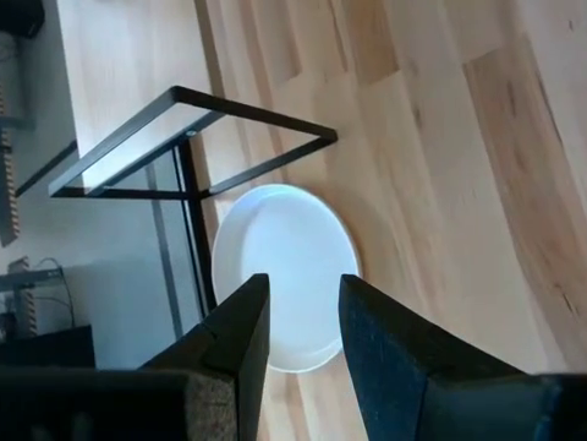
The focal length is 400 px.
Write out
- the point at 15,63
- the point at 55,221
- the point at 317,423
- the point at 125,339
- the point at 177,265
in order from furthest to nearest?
the point at 15,63, the point at 55,221, the point at 125,339, the point at 177,265, the point at 317,423

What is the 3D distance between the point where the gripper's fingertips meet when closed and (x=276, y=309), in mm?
323

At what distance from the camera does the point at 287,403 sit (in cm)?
41.9

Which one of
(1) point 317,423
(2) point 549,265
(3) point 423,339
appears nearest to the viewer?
(3) point 423,339

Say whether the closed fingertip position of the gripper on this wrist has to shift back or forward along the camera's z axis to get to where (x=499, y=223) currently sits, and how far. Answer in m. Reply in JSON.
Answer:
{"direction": "forward", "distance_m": 0.183}

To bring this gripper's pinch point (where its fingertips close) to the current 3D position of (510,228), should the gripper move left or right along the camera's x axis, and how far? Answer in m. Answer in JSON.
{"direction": "right", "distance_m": 0.150}

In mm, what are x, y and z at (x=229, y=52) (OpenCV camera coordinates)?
(-75, -195, 457)

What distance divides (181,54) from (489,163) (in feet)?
0.770

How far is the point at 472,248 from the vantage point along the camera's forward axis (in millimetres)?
304

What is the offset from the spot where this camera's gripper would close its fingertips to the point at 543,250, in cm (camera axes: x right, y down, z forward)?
(16.6, 0.0, 16.7)

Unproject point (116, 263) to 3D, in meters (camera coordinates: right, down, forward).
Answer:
(-1.061, 0.261, 2.313)

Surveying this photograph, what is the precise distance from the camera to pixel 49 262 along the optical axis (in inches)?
114.86

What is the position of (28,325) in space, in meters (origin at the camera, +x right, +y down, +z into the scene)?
(-2.022, 0.799, 2.887)

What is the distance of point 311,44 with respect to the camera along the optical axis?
387 millimetres

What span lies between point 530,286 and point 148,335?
2.160 meters

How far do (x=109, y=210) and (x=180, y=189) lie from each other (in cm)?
210.2

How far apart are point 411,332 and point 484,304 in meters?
0.261

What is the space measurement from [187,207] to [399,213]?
0.869 feet

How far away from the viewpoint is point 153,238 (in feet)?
6.757

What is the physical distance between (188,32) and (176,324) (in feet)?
6.204

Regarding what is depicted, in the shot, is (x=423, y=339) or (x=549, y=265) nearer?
(x=423, y=339)

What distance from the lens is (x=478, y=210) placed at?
0.989 ft

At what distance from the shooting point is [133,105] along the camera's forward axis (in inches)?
12.31

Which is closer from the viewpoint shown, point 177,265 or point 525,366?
point 525,366

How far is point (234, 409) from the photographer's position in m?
0.053

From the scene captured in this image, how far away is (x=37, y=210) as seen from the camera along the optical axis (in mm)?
3032

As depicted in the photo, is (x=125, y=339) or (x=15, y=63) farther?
(x=15, y=63)
